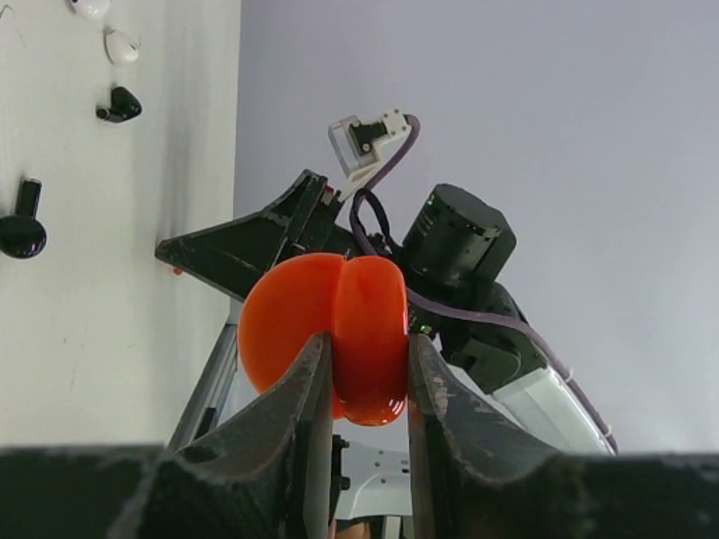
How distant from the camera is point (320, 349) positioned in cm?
12.8

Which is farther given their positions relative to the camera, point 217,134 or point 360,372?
point 217,134

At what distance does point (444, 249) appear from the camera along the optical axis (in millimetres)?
384

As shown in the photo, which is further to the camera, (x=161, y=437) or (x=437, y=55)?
(x=437, y=55)

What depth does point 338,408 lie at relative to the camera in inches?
5.67

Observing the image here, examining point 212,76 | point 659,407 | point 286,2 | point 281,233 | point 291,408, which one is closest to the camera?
point 291,408

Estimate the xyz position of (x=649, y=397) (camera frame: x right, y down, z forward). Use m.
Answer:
(0.483, 0.213, 0.882)

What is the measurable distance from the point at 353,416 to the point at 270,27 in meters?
0.672

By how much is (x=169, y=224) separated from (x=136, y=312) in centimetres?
8.9

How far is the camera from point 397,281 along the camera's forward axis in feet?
0.475

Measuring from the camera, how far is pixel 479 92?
2.417 feet

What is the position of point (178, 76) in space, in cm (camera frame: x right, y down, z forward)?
(-13.4, -14.2, 40.5)

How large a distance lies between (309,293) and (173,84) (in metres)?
0.298

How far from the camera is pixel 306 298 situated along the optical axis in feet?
0.518

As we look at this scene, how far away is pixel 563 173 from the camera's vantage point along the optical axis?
2.525 ft

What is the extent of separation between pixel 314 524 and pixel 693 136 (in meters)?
0.853

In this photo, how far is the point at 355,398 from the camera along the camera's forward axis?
0.139m

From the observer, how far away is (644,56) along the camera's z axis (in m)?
0.725

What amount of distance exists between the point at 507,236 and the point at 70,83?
28.4 centimetres

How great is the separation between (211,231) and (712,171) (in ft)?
2.439

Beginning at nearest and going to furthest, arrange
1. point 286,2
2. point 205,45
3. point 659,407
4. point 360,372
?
point 360,372 → point 205,45 → point 286,2 → point 659,407

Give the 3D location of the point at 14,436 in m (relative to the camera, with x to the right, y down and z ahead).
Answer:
(-0.134, 0.065, 0.214)

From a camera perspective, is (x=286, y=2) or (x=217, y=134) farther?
(x=286, y=2)
